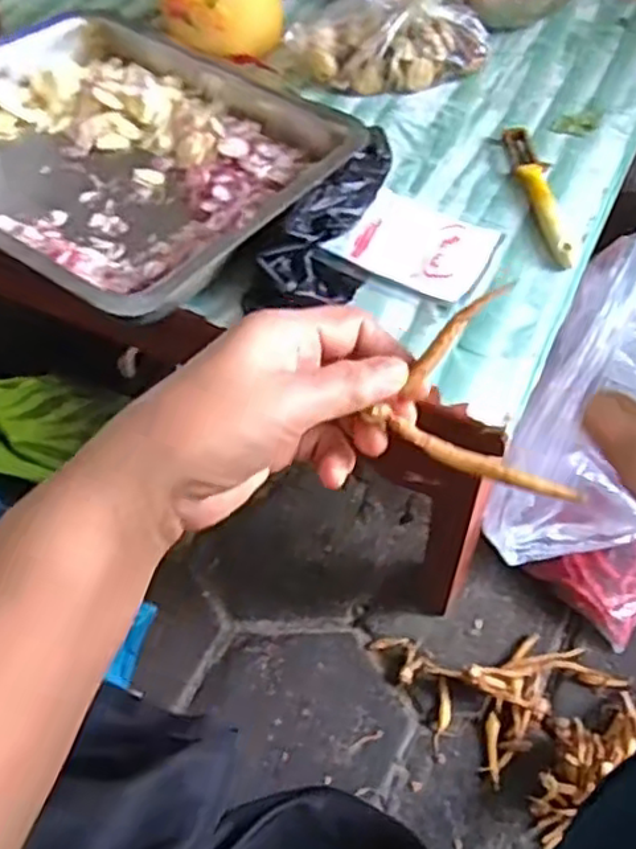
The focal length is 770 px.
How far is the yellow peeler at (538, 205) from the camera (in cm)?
64.8
